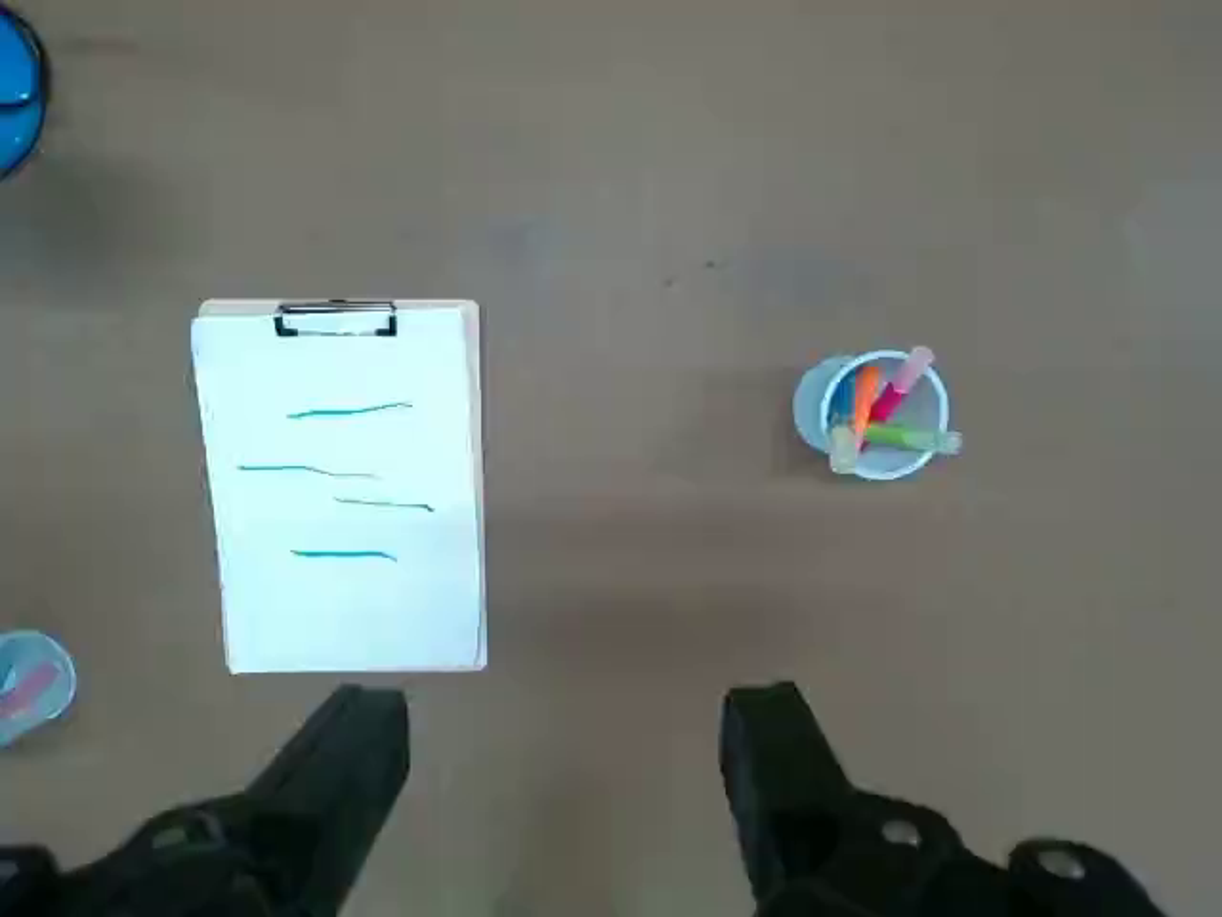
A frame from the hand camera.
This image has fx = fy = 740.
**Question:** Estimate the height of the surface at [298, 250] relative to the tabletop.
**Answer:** About 0.000 m.

